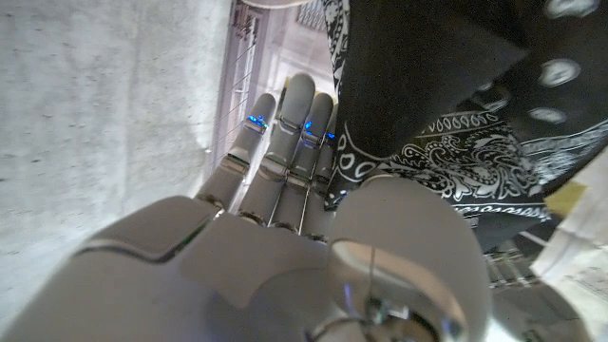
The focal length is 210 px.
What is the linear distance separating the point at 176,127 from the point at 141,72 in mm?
201

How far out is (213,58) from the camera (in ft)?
2.363

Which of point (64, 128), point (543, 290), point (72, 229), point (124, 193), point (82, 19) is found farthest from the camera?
point (124, 193)

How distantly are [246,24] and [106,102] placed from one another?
39.1 cm

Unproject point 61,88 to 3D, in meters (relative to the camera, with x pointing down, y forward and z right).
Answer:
(-0.168, 0.428, -0.499)

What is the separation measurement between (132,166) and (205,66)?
37.6 centimetres

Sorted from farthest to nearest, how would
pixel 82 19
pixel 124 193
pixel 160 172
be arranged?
pixel 160 172
pixel 124 193
pixel 82 19

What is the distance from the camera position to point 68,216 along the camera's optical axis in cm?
55.5

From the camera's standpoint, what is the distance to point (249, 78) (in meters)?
0.634

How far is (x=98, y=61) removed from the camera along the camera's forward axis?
0.459 meters

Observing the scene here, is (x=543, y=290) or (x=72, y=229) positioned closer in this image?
(x=543, y=290)

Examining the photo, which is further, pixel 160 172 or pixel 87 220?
pixel 160 172

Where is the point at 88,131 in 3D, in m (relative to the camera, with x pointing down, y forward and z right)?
(-0.104, 0.505, -0.524)

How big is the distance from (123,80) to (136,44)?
0.284 feet

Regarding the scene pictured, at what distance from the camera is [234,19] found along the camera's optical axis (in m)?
0.584

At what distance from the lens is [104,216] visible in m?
0.642

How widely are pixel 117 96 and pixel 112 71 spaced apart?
0.184 feet

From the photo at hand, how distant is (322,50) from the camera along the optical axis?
54.9 centimetres

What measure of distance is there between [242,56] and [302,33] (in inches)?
7.24

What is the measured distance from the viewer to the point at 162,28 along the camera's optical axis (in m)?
0.541

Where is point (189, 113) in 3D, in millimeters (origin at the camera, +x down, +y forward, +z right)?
(-212, 746, -417)

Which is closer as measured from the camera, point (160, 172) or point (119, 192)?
point (119, 192)

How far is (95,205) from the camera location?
0.602 metres
